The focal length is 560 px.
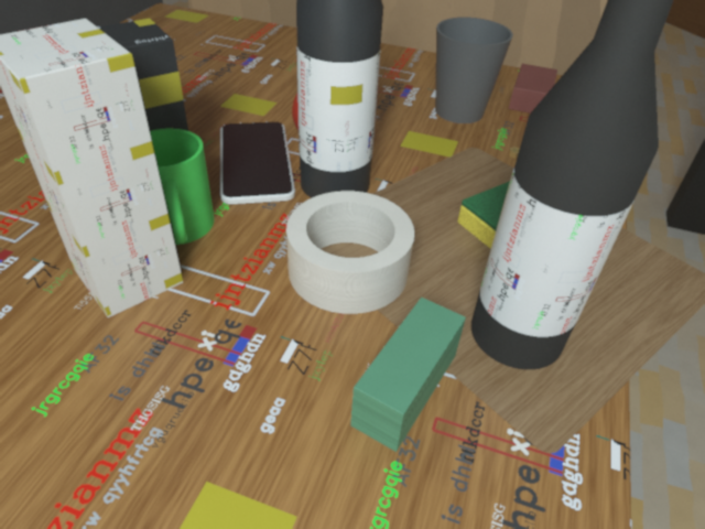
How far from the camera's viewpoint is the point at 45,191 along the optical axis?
16.76 inches

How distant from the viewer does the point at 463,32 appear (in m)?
0.715

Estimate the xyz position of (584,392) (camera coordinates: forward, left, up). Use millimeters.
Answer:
(421, -174, -97)

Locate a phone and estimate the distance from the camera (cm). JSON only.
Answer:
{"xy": [256, 163], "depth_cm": 61.7}

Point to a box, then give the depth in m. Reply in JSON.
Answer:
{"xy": [93, 158], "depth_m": 0.372}

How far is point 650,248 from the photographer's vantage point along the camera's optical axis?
551mm

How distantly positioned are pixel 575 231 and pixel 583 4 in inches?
27.86

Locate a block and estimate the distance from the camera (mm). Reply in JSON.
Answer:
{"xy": [531, 87], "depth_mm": 738}

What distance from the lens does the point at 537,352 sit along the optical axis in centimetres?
42.0

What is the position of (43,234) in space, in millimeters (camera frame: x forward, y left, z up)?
(528, 291, 29)

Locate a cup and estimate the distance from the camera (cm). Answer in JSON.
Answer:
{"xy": [467, 66], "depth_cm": 66.2}

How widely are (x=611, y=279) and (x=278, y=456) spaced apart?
0.341 m

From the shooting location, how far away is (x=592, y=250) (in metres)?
0.353

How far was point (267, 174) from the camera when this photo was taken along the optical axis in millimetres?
602

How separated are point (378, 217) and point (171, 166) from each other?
183mm

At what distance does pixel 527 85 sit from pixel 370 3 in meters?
0.354

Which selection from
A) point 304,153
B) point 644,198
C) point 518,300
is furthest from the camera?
point 644,198

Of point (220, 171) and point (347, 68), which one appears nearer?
point (347, 68)

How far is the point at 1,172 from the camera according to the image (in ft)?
1.962

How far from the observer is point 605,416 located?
1.337 feet

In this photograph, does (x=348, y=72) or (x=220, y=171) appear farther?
(x=220, y=171)
